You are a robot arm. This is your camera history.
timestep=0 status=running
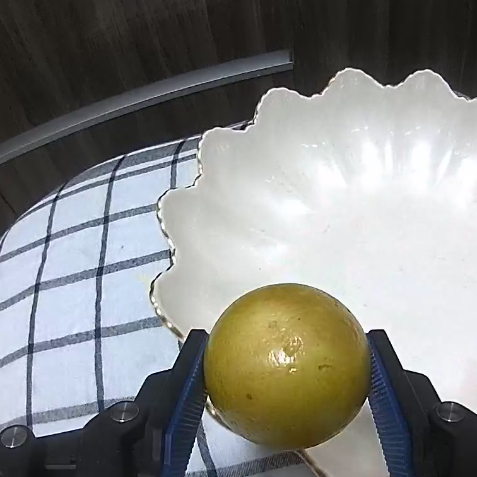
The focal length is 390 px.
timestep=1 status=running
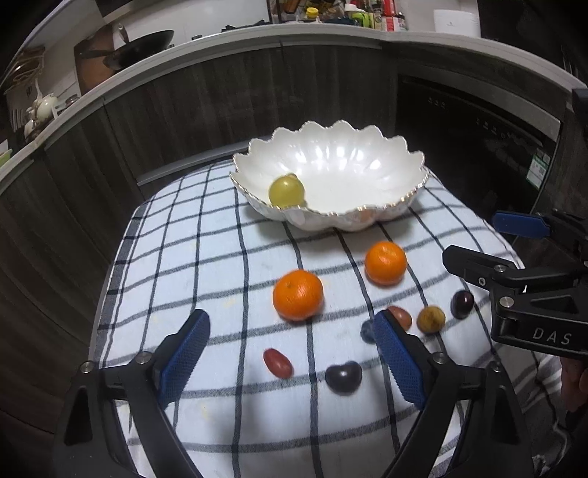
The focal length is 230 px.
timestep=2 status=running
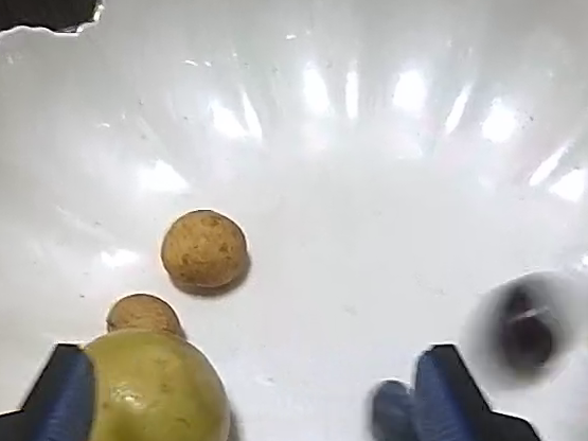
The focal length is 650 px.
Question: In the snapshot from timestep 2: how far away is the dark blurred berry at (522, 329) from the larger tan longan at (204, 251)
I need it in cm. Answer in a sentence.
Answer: The vector from the larger tan longan at (204, 251) to the dark blurred berry at (522, 329) has a length of 11.0 centimeters.

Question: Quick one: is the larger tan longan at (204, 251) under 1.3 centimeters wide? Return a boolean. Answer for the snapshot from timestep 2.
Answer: false

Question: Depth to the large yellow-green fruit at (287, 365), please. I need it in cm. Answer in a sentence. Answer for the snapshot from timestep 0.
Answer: The camera depth at the large yellow-green fruit at (287, 365) is 8.4 centimeters.

